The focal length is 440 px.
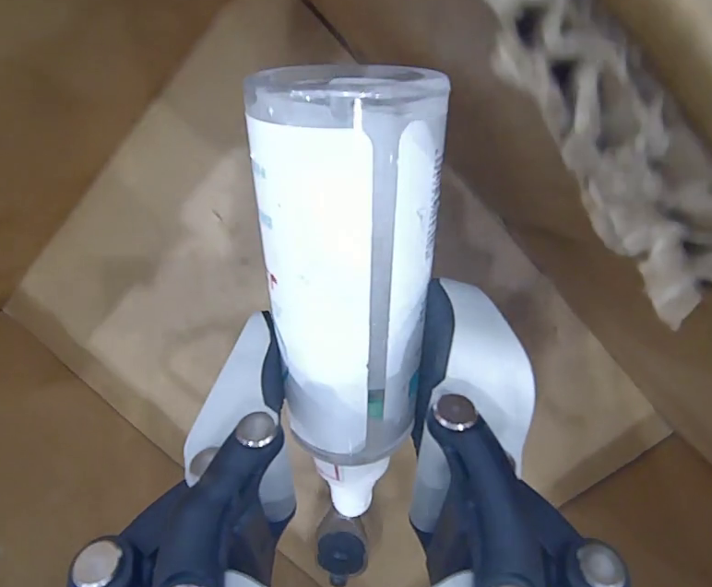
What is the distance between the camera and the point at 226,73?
0.195 m

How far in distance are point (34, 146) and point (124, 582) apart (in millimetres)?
148

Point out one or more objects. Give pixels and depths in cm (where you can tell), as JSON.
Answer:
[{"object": "box wall", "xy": [623, 195]}, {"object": "bare box floor", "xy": [160, 287], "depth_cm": 22.5}, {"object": "white bottle", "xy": [338, 195], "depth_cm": 8.2}]

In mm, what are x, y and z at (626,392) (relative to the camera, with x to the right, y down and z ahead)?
(133, 51, 213)

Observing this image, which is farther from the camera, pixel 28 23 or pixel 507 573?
pixel 28 23

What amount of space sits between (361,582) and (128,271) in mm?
220

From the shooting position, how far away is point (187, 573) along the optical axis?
6.2 centimetres

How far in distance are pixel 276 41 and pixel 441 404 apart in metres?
0.174

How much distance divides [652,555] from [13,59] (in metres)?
0.292

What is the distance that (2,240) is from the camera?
0.602ft

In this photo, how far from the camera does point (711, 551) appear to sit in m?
0.169

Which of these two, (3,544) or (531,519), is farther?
(3,544)

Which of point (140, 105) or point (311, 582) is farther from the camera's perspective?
point (311, 582)

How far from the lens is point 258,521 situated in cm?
8.0

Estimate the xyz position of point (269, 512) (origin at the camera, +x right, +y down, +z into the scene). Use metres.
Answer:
(-0.017, 0.042, 0.084)

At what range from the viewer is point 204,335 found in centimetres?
22.9

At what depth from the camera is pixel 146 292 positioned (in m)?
0.227

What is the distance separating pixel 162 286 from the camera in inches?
8.86
